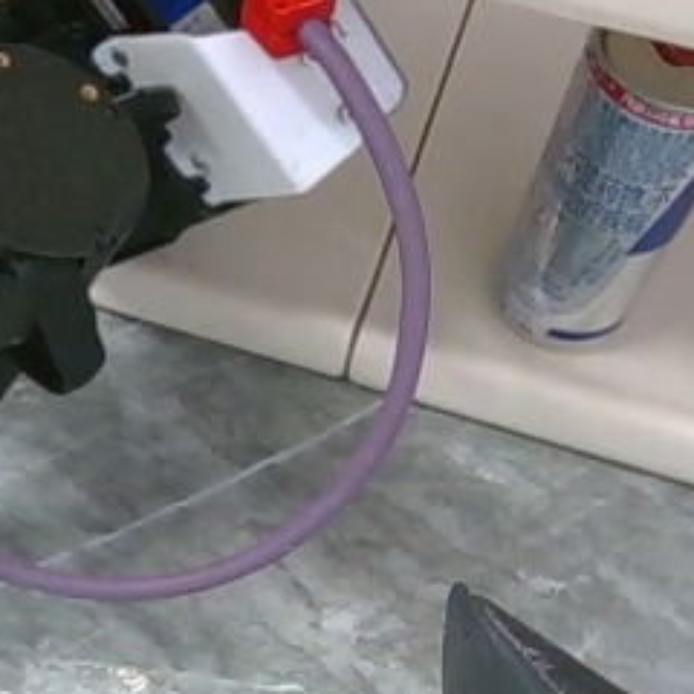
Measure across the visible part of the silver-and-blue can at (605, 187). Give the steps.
Actual size: about 4.8 cm
Edge pixels: (541, 162), (683, 219)
Apparent size = sqrt((683 - 541)^2 + (219 - 162)^2) = 153 px
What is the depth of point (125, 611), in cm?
42.4
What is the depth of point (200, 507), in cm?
44.0
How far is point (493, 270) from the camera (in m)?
0.449
